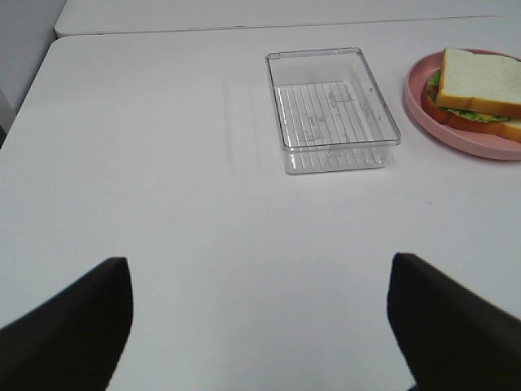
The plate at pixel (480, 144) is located 444 mm from the end effector's fingertips.
